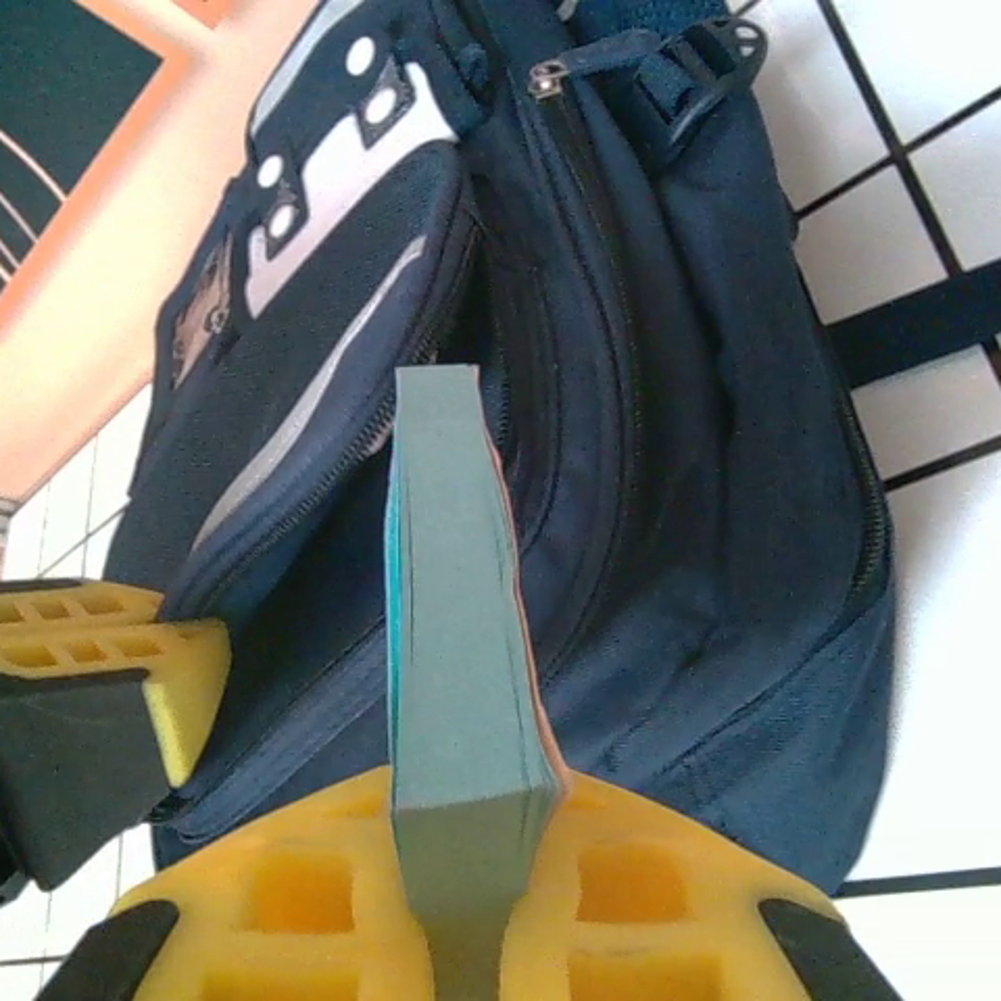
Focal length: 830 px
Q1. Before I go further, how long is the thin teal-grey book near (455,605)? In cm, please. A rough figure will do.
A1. 7 cm.

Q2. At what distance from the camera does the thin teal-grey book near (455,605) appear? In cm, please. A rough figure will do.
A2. 8 cm.

